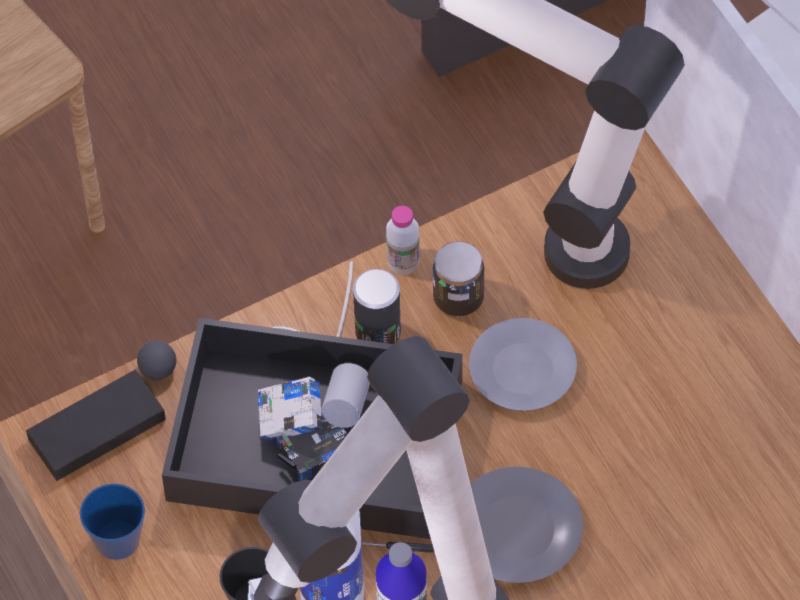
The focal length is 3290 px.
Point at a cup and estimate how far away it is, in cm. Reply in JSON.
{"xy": [113, 519], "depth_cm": 459.8}
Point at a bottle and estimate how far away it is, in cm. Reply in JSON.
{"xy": [403, 241], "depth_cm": 474.0}
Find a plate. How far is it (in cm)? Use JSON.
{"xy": [526, 523], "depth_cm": 458.8}
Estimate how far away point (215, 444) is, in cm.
466.4
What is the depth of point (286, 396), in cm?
462.9
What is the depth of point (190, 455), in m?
4.655
